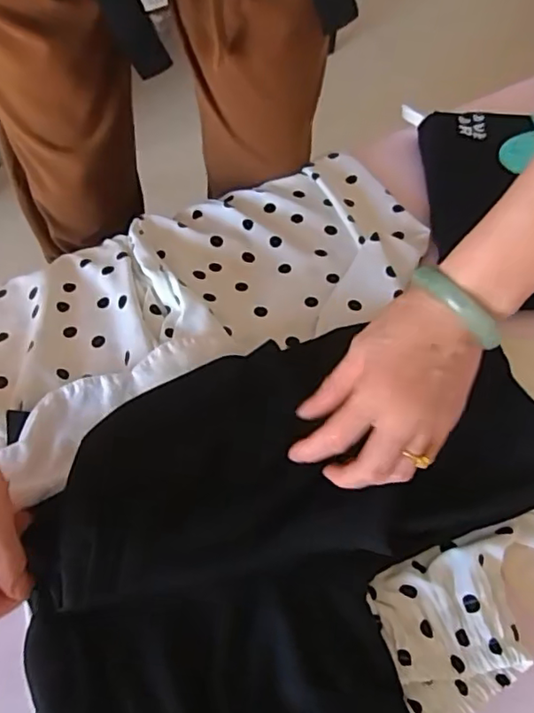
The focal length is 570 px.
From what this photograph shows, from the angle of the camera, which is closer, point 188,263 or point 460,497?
point 460,497

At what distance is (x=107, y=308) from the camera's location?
0.499 meters

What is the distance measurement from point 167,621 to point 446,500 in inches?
8.25

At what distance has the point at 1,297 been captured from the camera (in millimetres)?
514

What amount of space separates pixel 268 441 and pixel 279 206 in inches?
10.71

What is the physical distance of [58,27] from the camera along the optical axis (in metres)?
0.489

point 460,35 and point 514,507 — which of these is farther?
point 460,35

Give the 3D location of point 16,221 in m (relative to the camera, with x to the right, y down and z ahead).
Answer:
(-0.563, -0.294, 1.296)

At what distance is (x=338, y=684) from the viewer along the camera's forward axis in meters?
0.303

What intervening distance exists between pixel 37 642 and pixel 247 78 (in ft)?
1.600

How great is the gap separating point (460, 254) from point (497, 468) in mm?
162

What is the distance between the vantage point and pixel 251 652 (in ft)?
1.066

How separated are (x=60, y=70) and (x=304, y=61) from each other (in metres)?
0.211

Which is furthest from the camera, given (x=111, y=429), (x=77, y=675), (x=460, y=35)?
(x=460, y=35)

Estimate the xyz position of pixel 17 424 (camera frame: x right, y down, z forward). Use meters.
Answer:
(-0.186, 0.052, 0.412)

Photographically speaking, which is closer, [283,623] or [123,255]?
[283,623]

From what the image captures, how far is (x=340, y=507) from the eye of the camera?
1.231ft

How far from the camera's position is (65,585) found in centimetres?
32.2

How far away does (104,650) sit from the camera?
32.1 cm

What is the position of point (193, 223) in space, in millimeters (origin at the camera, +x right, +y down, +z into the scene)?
(-73, -126, 570)

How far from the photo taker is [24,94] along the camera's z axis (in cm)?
51.7

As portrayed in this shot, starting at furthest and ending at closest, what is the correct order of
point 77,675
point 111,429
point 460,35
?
point 460,35, point 111,429, point 77,675

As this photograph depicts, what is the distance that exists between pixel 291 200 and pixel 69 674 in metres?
0.457
